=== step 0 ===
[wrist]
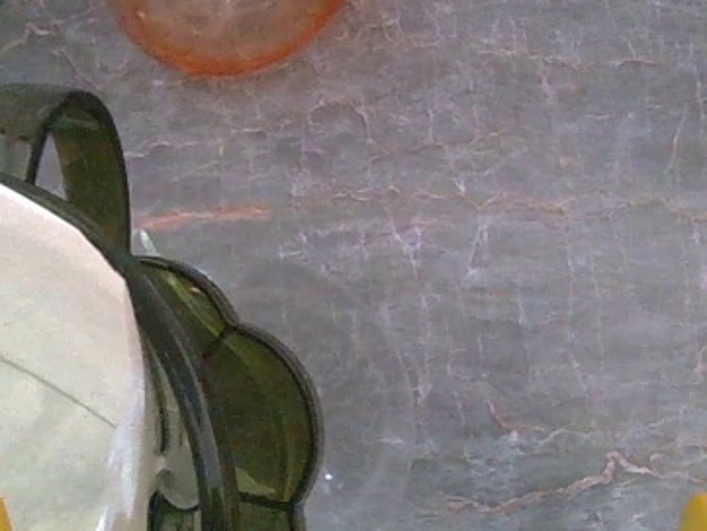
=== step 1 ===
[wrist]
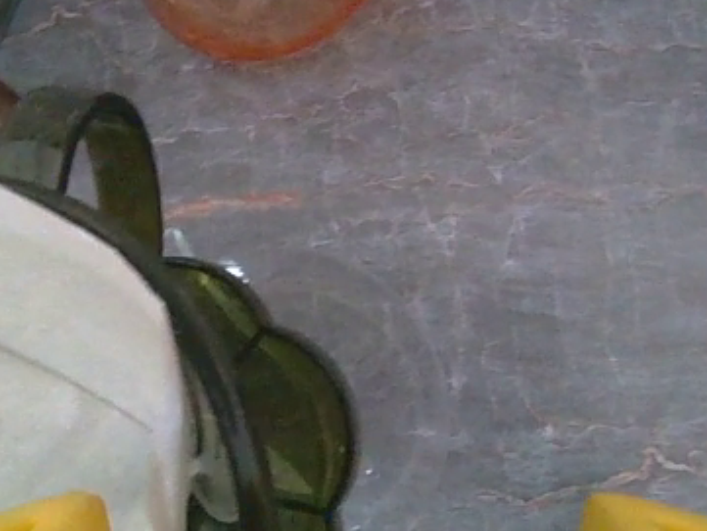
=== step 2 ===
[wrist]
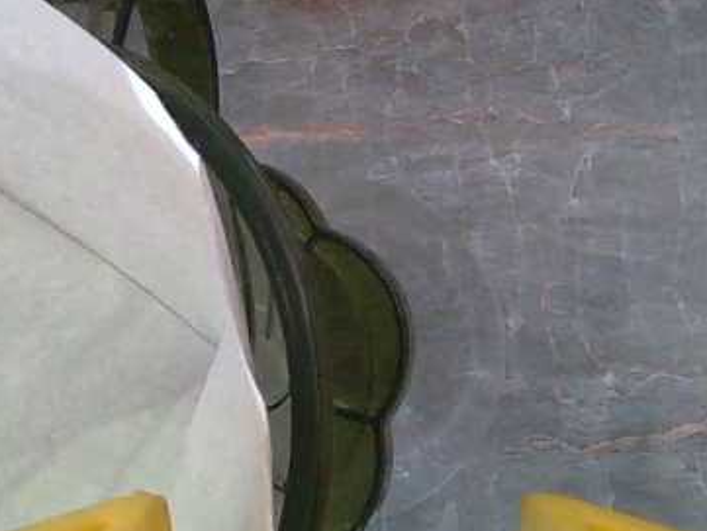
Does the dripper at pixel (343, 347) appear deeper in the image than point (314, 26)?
no
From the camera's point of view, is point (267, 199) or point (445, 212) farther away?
point (445, 212)
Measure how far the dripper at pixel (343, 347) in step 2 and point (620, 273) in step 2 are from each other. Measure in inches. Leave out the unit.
5.1
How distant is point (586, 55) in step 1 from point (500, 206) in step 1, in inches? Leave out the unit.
2.5
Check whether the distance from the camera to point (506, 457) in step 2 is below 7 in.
no
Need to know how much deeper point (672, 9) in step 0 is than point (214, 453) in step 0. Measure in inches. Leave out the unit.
7.2
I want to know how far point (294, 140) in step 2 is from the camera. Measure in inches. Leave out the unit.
11.4
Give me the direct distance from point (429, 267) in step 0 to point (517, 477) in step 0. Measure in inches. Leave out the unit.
3.1
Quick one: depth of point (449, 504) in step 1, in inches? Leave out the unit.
10.7
